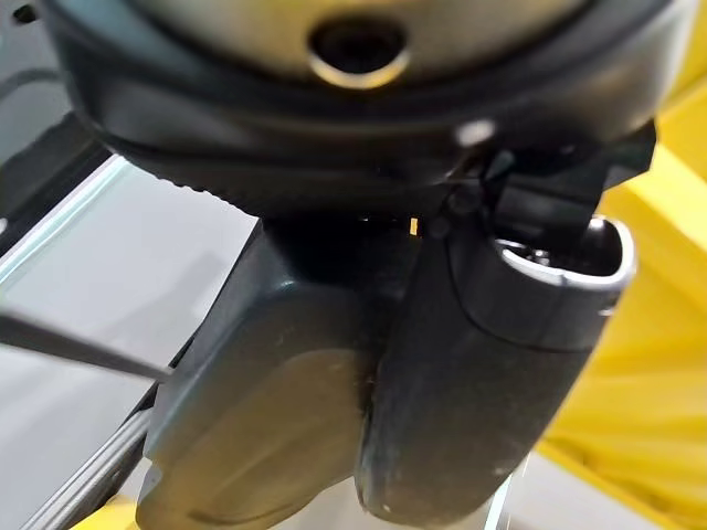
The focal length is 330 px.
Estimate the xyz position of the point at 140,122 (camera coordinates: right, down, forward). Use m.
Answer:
(-0.036, -0.025, 0.053)

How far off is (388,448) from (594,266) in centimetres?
6.3

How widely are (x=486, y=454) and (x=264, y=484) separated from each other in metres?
0.089

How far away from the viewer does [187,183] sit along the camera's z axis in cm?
6.7

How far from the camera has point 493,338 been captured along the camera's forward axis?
63mm

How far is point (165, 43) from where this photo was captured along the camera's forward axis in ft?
0.147

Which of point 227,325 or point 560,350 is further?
point 227,325

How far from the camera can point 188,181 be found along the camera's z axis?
0.214 ft

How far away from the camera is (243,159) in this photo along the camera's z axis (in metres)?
0.056

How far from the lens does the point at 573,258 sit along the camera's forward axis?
2.47 inches

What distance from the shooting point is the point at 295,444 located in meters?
0.111

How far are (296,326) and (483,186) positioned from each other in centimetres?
5.5

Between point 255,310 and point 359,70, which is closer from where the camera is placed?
point 359,70

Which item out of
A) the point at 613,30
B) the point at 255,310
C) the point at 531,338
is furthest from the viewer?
the point at 255,310

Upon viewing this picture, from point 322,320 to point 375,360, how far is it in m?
0.019

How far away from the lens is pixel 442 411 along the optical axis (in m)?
0.074

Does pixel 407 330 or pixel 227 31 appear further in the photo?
pixel 407 330

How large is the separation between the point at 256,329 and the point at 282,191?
0.038 metres

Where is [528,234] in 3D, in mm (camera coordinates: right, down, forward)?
(29, -8, 62)

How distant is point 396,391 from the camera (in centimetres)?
8.0

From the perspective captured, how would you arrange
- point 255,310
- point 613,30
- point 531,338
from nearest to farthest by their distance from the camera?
point 613,30 < point 531,338 < point 255,310

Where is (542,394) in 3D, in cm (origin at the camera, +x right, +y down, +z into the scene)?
(3.5, 2.4, 6.8)

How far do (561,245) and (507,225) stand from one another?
0.037ft
